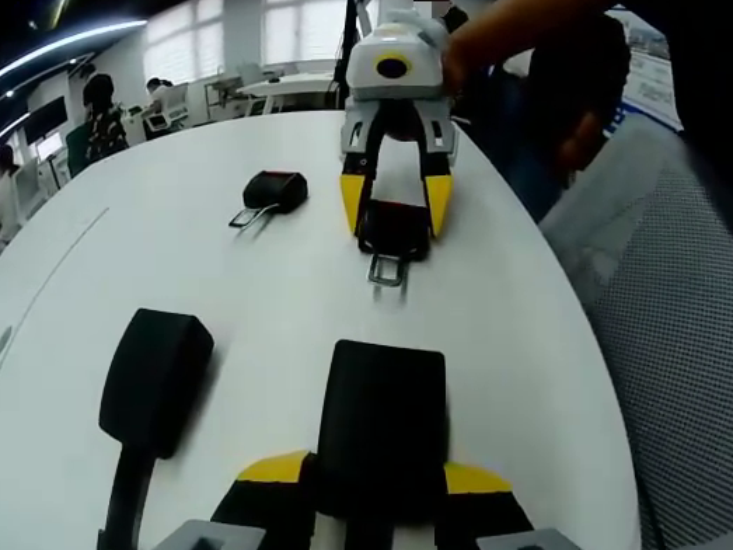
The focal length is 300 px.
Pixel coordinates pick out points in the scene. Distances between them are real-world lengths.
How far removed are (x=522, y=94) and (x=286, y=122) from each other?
658 mm

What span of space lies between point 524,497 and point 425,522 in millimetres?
51

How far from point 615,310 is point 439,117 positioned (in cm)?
22.0

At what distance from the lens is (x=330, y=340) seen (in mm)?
162

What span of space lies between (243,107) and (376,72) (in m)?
3.914

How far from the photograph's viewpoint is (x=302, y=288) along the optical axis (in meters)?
0.191

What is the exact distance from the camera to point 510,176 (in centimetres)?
85.5

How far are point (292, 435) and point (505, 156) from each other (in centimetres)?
99.3

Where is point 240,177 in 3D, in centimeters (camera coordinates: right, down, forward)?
(-15.4, -12.5, 33.2)

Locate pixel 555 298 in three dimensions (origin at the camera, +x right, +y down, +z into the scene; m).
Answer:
(0.146, 0.013, 0.197)

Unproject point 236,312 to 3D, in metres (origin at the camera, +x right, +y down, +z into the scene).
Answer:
(-0.083, 0.021, 0.175)

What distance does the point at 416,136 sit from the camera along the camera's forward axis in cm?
25.8

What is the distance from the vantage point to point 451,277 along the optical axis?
205 millimetres

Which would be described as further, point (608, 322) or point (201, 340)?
point (608, 322)

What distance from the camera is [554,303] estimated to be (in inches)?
7.58

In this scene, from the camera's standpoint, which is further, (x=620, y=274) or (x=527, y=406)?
(x=620, y=274)

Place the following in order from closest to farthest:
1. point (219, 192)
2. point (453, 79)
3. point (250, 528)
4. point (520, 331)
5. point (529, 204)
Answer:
point (250, 528) → point (520, 331) → point (453, 79) → point (219, 192) → point (529, 204)

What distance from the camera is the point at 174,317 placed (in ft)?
0.429

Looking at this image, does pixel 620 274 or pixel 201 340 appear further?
pixel 620 274

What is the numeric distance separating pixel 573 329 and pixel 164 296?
301 mm

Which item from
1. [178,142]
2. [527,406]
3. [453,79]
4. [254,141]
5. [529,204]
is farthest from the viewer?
[529,204]

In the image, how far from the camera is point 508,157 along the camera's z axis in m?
0.838

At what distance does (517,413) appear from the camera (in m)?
0.130
